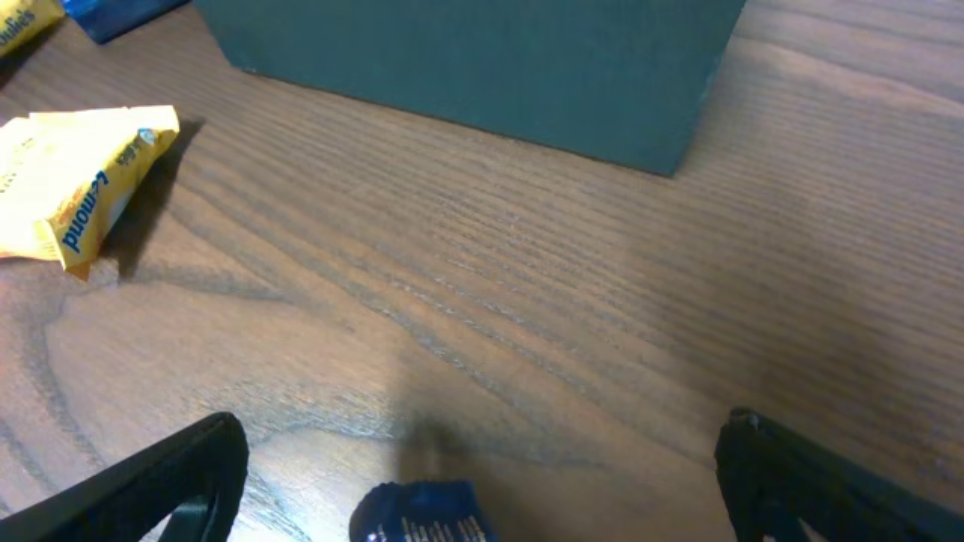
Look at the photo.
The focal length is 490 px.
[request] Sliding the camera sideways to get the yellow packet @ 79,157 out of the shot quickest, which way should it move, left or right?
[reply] Right.
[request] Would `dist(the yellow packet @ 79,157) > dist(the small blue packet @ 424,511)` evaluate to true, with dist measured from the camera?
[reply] Yes.
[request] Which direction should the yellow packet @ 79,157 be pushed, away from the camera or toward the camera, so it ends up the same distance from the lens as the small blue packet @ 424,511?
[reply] Toward the camera.
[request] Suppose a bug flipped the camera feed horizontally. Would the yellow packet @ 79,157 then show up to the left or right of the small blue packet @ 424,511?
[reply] Right.
